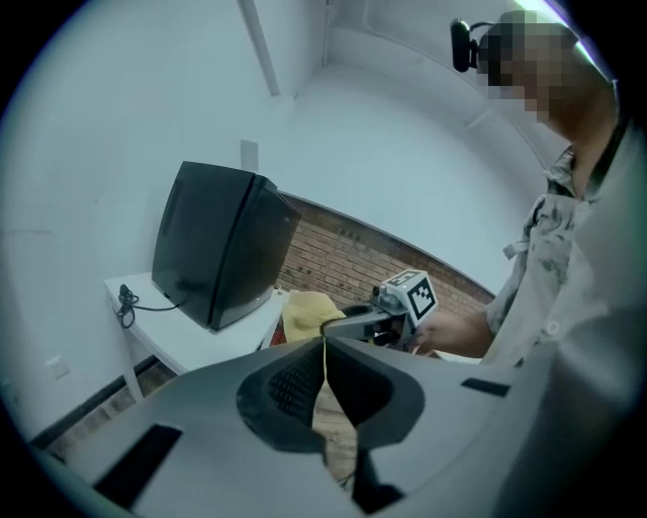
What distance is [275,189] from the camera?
1.335 ft

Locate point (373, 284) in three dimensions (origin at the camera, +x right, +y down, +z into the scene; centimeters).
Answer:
(43.0, 21.3, 128.3)

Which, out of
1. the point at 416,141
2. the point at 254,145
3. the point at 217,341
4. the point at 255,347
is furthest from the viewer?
the point at 416,141

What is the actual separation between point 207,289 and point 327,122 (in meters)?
1.425

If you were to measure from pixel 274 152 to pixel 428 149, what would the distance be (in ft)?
4.379

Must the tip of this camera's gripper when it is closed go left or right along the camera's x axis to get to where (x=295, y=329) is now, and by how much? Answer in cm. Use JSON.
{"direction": "left", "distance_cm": 4.6}

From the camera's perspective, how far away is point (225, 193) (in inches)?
13.81

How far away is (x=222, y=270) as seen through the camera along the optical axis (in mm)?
362

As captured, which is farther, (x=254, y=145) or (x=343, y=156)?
(x=343, y=156)

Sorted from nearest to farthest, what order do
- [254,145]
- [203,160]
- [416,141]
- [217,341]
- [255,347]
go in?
[217,341]
[255,347]
[203,160]
[254,145]
[416,141]

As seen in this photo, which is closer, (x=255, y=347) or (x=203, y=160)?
(x=255, y=347)

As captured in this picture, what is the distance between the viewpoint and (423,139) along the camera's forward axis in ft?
3.361

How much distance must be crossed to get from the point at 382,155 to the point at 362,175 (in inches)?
10.56

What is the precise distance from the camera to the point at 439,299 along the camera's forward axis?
4.288ft

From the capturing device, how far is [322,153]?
1.035 meters

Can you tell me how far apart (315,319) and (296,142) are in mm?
1320

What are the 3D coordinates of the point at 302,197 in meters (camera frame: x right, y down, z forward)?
(-0.158, -0.462, 1.072)

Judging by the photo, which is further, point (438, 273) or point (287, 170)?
point (438, 273)

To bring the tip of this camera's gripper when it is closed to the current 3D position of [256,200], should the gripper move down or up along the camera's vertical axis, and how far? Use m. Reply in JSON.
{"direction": "up", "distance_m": 0.205}

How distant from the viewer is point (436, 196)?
3.540ft

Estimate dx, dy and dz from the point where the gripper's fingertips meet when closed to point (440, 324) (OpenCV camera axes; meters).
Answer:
(0.208, 0.066, 0.122)

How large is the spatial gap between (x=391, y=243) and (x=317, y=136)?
3.553ft

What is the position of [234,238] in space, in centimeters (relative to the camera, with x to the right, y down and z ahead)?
(-23.1, -5.7, 35.6)

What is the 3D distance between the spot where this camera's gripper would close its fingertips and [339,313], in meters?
0.133

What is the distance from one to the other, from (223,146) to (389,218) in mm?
1255

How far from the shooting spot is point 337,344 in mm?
93

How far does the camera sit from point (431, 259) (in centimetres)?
127.0
